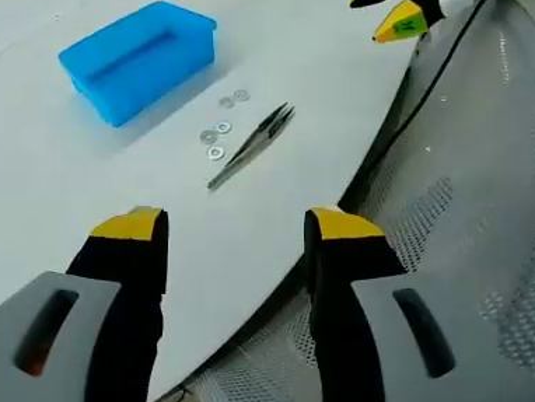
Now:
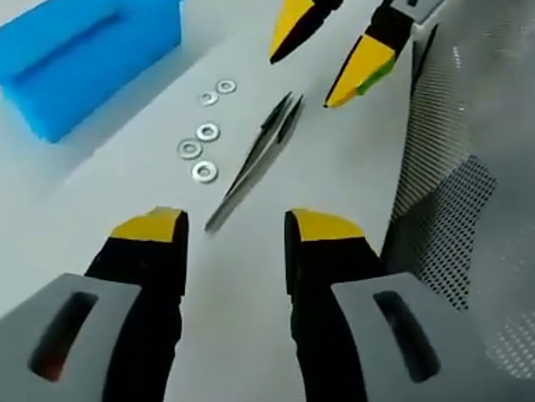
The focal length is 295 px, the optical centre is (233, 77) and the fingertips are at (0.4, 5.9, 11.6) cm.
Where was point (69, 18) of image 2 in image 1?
[131, 36]
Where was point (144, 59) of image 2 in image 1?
[186, 71]
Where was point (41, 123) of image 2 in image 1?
[109, 113]
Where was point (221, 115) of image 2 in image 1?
[234, 116]
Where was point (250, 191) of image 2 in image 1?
[243, 167]
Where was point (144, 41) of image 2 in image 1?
[187, 57]
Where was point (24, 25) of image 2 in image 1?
[96, 40]
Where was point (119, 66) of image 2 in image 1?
[167, 75]
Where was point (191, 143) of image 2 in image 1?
[210, 133]
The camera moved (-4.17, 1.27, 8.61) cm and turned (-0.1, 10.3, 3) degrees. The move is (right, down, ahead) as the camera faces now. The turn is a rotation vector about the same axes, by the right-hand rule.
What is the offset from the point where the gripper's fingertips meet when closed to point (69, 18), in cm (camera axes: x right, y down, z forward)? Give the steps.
Match in image 1: (131, 36)
Lens distortion: too large to triangulate
Depth by eye ≈ 26.5 cm
Right of the camera ≈ -16.8 cm
Down from the camera ≈ -6.0 cm
Offset = (right, down, depth) - fingertips = (-16.8, -6.0, 26.5) - (0.4, 5.9, 11.6) = (-17.2, -11.9, 14.9) cm
Is that point where the fingertips would close? no
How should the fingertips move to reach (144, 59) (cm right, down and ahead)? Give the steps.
Match in image 1: (186, 71)
Lens distortion: too large to triangulate
Depth by eye ≈ 23.8 cm
Right of the camera ≈ -7.4 cm
Down from the camera ≈ -1.5 cm
Offset = (right, down, depth) - fingertips = (-7.4, -1.5, 23.8) - (0.4, 5.9, 11.6) = (-7.8, -7.4, 12.2) cm
Is that point where the fingertips would close? no
